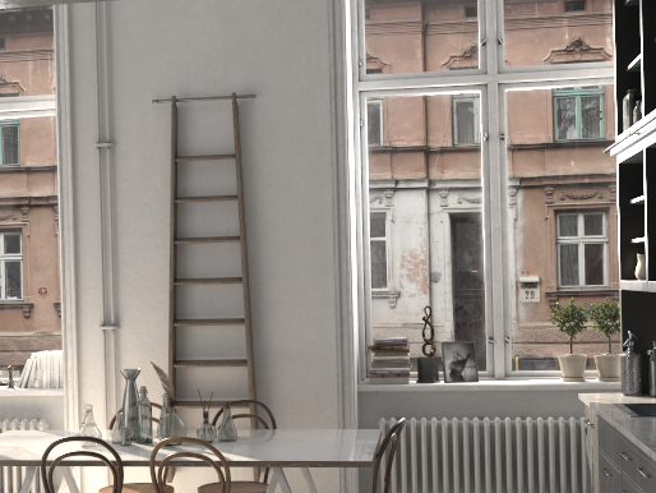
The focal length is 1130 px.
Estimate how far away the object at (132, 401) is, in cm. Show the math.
Edge pixels: (130, 368), (132, 443)
True size ≈ 41.1 cm
Size in pixels = √((132 - 130)² + (443 - 368)²) = 75 px
Distance = focal length · true size / size in pixels = 1130 · 41.1 / 75 = 619.2 cm
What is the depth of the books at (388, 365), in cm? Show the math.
Edge pixels: (370, 365), (411, 365)
True size ≈ 26.2 cm
Size in pixels = 411 - 370 = 41 px
Distance = focal length · true size / size in pixels = 1130 · 26.2 / 41 = 722.1 cm
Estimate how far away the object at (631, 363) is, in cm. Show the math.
Edge pixels: (630, 330), (630, 395)
True size ≈ 36.0 cm
Size in pixels = 395 - 330 = 65 px
Distance = focal length · true size / size in pixels = 1130 · 36.0 / 65 = 625.8 cm
